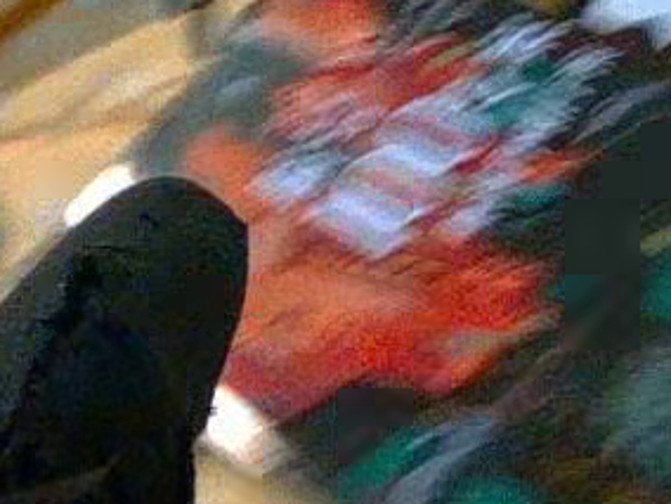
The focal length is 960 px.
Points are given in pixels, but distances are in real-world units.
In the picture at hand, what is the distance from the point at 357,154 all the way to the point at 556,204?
0.166 feet

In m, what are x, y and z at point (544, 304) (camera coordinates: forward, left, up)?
(0.205, -0.045, -0.011)

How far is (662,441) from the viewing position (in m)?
0.18

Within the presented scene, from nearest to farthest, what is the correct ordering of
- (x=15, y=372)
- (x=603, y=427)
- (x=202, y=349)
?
(x=15, y=372) < (x=202, y=349) < (x=603, y=427)

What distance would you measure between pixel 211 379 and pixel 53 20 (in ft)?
0.68

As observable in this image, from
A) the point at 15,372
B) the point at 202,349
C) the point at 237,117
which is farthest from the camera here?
the point at 237,117

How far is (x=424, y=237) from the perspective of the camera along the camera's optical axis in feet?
0.72

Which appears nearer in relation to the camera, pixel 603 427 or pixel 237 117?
pixel 603 427

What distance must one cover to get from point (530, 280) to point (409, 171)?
41 mm

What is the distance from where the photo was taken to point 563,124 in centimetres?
22.8

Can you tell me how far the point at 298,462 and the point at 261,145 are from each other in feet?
0.27

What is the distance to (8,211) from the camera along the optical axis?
9.96 inches

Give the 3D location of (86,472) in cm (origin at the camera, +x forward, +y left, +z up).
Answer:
(7.2, 1.7, -1.5)

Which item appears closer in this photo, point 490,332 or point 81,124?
point 490,332

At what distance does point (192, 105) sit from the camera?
25.4cm

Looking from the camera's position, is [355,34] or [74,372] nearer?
[74,372]

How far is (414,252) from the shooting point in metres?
0.22

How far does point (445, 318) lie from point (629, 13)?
0.13 m

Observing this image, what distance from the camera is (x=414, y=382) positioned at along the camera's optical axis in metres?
0.20

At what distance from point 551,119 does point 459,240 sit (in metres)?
0.04

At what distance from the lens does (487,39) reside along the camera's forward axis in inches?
9.70

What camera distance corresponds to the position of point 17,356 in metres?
0.07

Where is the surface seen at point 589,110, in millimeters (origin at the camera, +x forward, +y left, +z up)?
(229, -62, 34)
